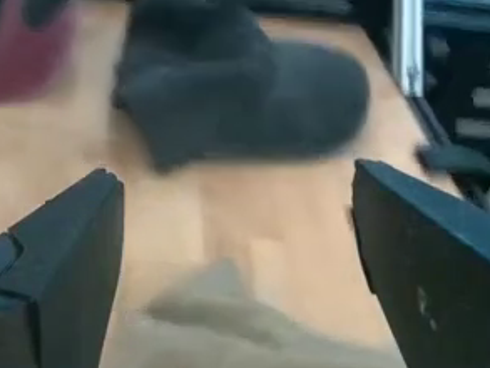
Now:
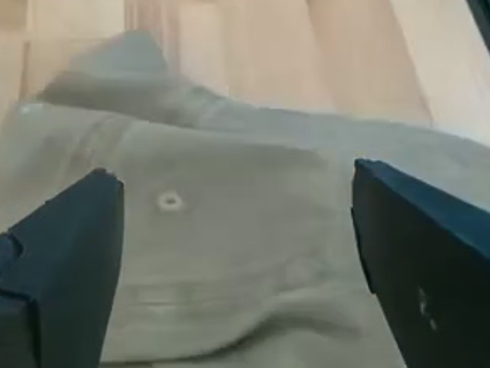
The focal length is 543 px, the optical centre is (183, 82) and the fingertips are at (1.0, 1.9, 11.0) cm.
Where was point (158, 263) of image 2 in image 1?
out of view
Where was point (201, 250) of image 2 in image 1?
out of view
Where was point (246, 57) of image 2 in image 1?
[305, 289]
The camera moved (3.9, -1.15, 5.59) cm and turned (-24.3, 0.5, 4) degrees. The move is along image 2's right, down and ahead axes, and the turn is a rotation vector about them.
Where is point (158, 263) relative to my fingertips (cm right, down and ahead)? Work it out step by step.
Same point in image 1: out of view, so can't triangulate
Depth ~ 17.4 cm
Right of the camera = (x - centre x) * depth / focal length = (158 - 183) * 17.4 / 543 = -0.8 cm
Down from the camera = (y - centre y) * depth / focal length = (263 - 82) * 17.4 / 543 = 5.8 cm
From the fingertips = (right, down, depth) - fingertips = (-0.8, 5.8, 17.4) - (1.0, 1.9, 11.0) = (-1.8, 3.9, 6.4) cm
Between the fingers? no
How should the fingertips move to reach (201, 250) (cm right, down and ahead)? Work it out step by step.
Same point in image 1: out of view, so can't triangulate
Depth ~ 17.3 cm
Right of the camera = (x - centre x) * depth / focal length = (201 - 183) * 17.3 / 543 = 0.6 cm
Down from the camera = (y - centre y) * depth / focal length = (250 - 82) * 17.3 / 543 = 5.4 cm
From the fingertips = (right, down, depth) - fingertips = (0.6, 5.4, 17.3) - (1.0, 1.9, 11.0) = (-0.4, 3.5, 6.3) cm
Between the fingers? no
